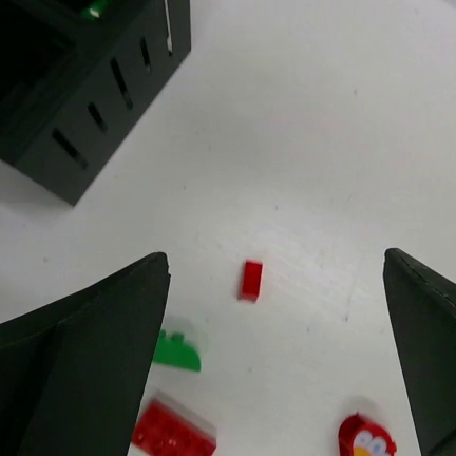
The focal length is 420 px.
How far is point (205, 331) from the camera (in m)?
0.36
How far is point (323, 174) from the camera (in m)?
0.42
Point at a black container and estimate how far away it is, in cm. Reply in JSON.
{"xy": [69, 38], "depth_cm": 25.9}
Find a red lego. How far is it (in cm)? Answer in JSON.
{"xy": [249, 292], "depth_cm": 36.0}
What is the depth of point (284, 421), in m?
0.36
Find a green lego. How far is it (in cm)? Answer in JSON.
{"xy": [172, 353], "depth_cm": 32.5}
